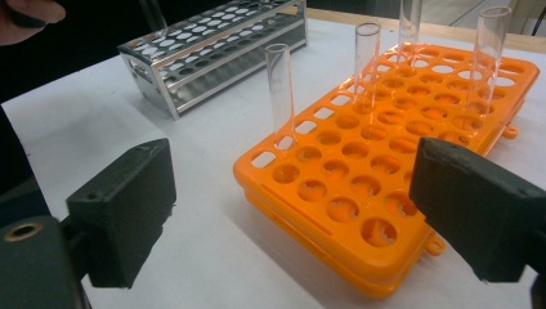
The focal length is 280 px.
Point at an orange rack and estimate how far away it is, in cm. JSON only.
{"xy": [329, 188], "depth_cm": 16.9}
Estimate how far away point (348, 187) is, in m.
0.168
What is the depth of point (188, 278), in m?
0.192
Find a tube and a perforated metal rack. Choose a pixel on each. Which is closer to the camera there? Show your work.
Tube: pixel (277, 50), depth ≈ 16.6 cm
Perforated metal rack: pixel (187, 61), depth ≈ 34.1 cm
Compare the depths: 16.6 < 34.1
Closer: tube
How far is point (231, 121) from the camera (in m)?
0.323
